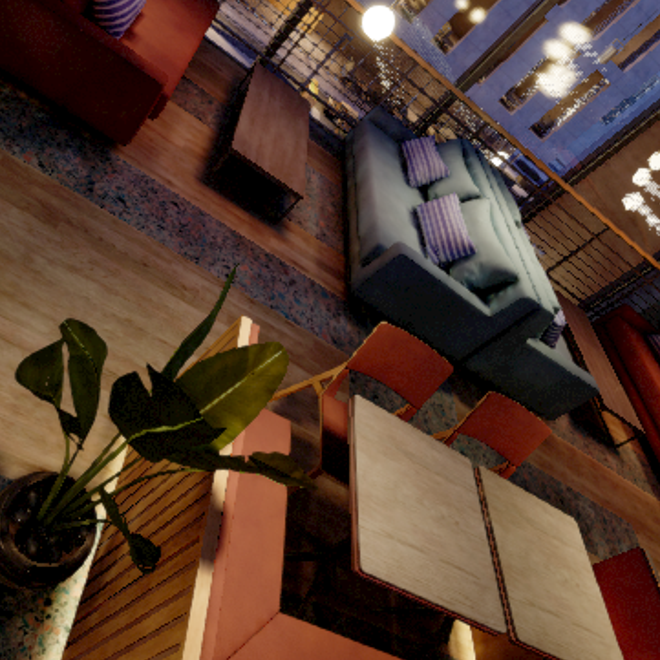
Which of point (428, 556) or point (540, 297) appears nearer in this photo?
point (428, 556)

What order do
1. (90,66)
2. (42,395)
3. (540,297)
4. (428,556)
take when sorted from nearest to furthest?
(42,395)
(428,556)
(90,66)
(540,297)

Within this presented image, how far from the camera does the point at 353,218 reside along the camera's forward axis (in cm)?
456

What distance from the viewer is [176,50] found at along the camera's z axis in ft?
11.7

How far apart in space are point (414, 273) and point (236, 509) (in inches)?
89.0

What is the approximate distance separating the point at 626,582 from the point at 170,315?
2.53 meters

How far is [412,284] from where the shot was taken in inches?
156

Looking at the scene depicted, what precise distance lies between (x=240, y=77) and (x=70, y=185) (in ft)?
9.06

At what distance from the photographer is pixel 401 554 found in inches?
78.5

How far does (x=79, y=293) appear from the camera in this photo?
2.62 meters

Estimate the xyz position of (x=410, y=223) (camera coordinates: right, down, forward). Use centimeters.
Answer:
(61, -85, 452)

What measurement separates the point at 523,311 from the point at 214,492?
3082mm

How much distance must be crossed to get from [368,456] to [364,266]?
2.12 metres

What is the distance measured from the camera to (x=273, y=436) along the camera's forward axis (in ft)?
7.73

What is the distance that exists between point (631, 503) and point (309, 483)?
4918 millimetres

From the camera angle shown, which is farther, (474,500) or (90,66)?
(90,66)

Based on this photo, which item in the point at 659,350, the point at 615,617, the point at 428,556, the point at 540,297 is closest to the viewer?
the point at 428,556

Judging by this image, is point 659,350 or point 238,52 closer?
point 659,350

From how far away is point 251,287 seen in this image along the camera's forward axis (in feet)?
11.5

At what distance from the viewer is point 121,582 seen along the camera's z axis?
1.77m

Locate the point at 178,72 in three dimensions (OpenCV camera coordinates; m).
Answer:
(-0.96, -1.63, 3.42)

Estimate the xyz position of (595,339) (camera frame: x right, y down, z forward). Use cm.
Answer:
(278, 4, 648)

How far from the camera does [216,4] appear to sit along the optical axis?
14.8 feet
